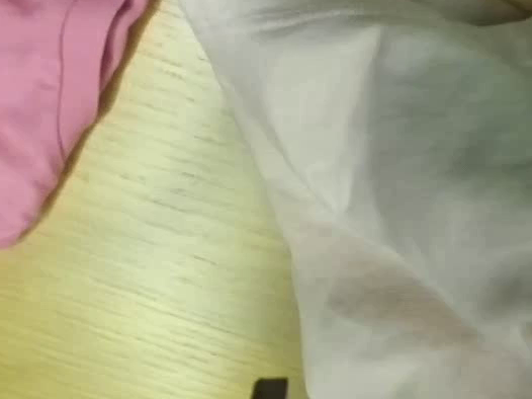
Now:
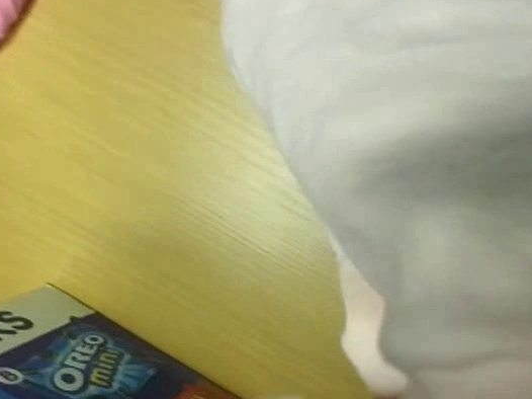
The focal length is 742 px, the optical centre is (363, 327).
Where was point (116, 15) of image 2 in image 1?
[219, 160]
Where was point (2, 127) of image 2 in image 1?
[50, 334]
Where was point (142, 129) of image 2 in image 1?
[277, 309]
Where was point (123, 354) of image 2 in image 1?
out of view
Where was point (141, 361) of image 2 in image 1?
out of view
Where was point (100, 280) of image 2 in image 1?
out of view
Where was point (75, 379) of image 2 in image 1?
out of view
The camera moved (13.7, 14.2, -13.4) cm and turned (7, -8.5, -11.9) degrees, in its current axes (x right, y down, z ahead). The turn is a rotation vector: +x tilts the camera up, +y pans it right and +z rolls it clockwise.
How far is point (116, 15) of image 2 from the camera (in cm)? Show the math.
Same point in image 1: (219, 160)
Lens distortion: small
Without the rotation = (219, 160) rotated by (-7, 8.5, 11.9) degrees = (359, 241)
Shift in x = 359 - 116 = 243 px
Pixels from centre = 359 - 363 = -4 px
Depth = (focal length * move right - pixels from centre * move ahead) / shift = (742 * 13.7 - (-4) * (-13.4)) / 243 = (10165.4 - 53.6) / 243 = 10111.8 / 243 = 41.6 cm
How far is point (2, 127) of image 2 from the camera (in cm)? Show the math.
Same point in image 1: (50, 334)
Lens distortion: small
Without the rotation = (50, 334) rotated by (-7, 8.5, 11.9) degrees = (167, 371)
Shift in y = 371 - 127 = 244 px
Pixels from centre = 371 - 327 = 44 px
Depth = (focal length * move down - pixels from centre * move ahead) / shift = (742 * 14.2 - 44 * (-13.4)) / 244 = (10536.4 - (-589.6)) / 244 = 11126 / 244 = 45.6 cm
